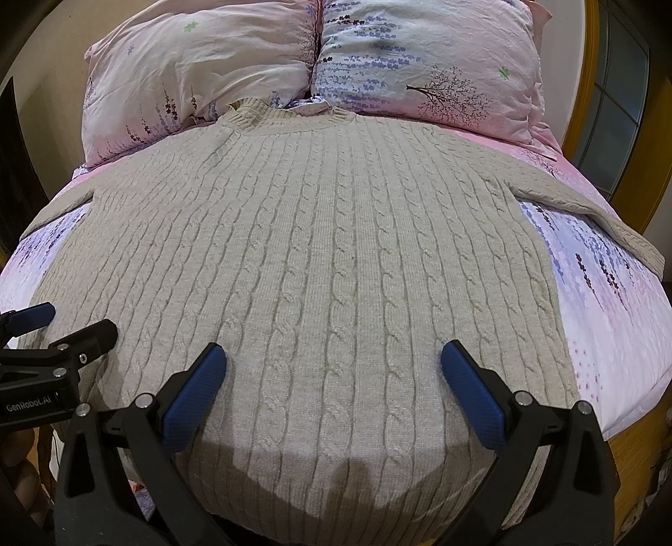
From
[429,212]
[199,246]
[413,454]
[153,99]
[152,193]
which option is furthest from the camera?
[153,99]

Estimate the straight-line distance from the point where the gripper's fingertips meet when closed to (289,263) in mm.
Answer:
54

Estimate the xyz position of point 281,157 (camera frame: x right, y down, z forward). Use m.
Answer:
(-0.056, -0.120, 0.242)

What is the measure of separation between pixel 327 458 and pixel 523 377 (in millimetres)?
102

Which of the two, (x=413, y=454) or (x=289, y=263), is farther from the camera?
(x=289, y=263)

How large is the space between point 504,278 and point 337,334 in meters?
0.111

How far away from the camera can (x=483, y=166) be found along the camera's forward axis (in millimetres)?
241

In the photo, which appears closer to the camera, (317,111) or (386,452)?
(386,452)

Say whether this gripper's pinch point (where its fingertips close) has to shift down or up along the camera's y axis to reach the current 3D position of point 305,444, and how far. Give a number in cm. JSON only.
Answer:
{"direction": "down", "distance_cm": 3.1}

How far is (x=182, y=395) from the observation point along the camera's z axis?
6.9 centimetres

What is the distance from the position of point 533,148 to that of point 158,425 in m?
0.595

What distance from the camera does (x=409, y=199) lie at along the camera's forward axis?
0.190 meters

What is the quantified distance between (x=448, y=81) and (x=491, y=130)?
4.51 inches

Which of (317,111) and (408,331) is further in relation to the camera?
(317,111)

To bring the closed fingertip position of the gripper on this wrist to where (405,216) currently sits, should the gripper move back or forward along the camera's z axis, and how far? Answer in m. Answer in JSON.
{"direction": "forward", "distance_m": 0.046}

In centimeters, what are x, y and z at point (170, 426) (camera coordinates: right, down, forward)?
(-5.0, 4.6, 5.6)

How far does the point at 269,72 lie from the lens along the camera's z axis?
0.990ft

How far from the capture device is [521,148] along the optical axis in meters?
0.340

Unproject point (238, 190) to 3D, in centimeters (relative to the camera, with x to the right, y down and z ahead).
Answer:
(-8.3, -7.2, 20.2)

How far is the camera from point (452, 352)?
0.326 ft

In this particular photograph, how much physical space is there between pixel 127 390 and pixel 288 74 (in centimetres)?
44.2

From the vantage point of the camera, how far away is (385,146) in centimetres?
25.9

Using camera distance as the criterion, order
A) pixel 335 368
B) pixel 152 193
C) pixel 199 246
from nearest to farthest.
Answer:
pixel 335 368, pixel 199 246, pixel 152 193

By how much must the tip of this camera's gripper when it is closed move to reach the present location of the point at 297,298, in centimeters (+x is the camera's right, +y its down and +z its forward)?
(-2.1, -2.4, 0.2)

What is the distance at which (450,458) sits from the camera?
0.078 meters

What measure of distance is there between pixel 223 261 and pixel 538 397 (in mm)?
195

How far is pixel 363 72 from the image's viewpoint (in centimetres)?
30.3
